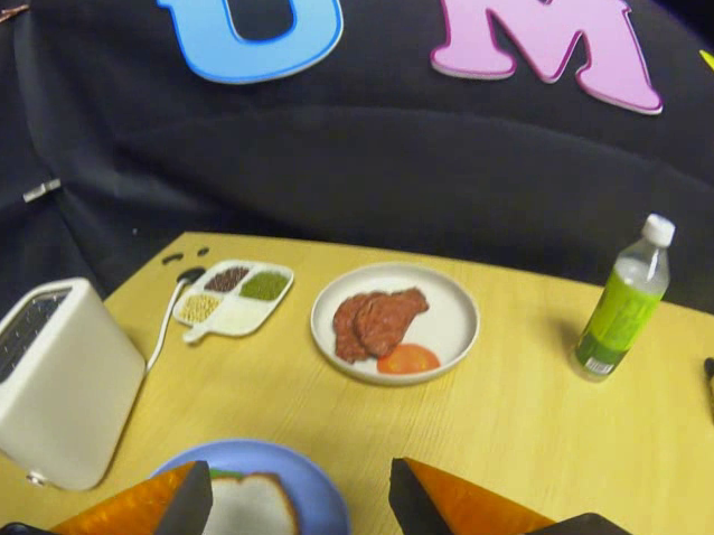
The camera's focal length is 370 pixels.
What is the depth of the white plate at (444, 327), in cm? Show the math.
True size ~ 20.8 cm
Edges: (311, 317), (478, 329)
Apparent size = sqrt((478 - 311)**2 + (329 - 317)**2) = 167 px
Distance = focal length * true size / apparent size = 370 * 20.8 / 167 = 46.1 cm
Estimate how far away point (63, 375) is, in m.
0.289
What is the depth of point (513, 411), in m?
0.325
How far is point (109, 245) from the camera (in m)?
0.899
